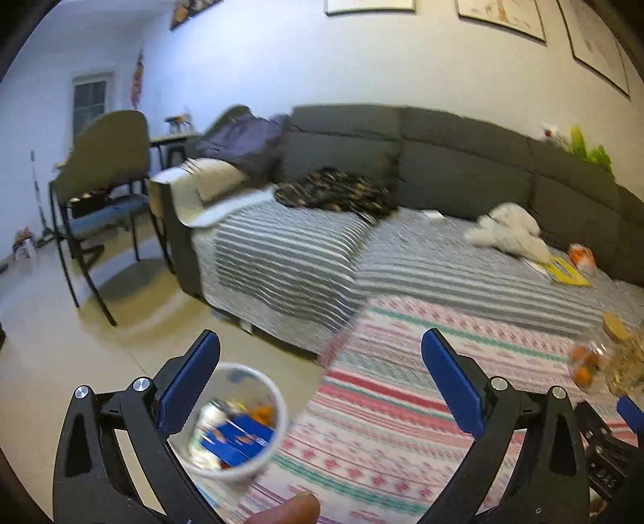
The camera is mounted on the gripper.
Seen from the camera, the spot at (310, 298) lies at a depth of 59 cm.
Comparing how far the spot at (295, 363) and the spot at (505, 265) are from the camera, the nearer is the spot at (505, 265).
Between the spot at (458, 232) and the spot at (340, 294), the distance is 45 cm.
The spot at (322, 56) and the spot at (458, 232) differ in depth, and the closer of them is the spot at (458, 232).
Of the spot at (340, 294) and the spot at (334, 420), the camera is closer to the spot at (334, 420).
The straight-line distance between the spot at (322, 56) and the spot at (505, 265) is 133 cm.
